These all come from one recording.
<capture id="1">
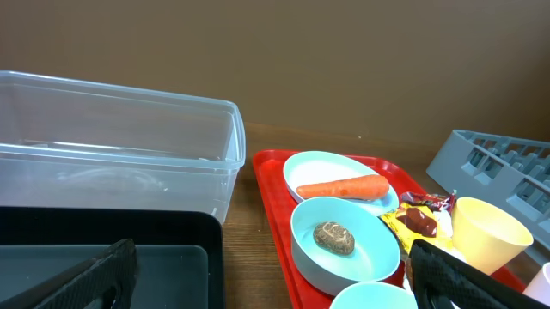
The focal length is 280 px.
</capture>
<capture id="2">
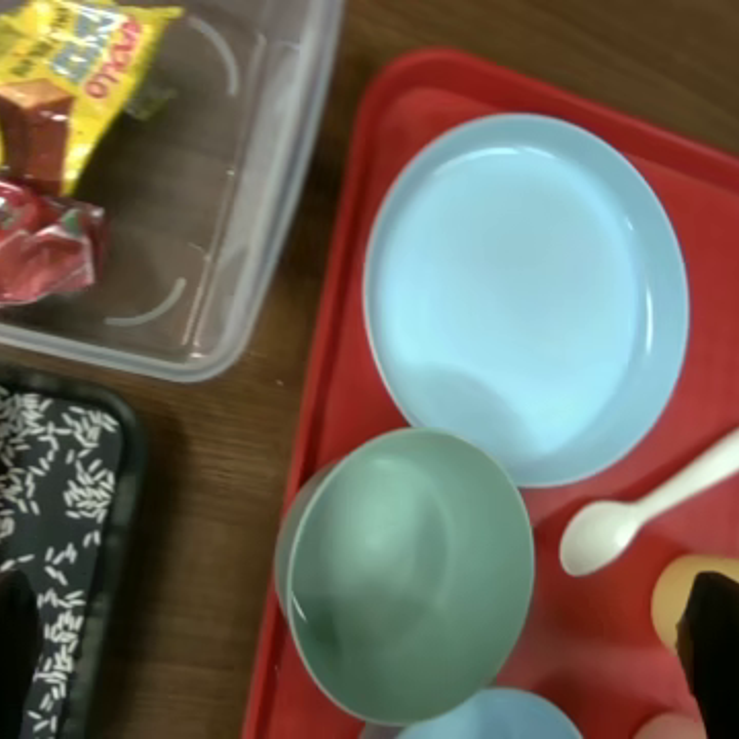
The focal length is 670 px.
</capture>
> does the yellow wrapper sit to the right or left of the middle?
left
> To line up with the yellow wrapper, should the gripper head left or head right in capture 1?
right
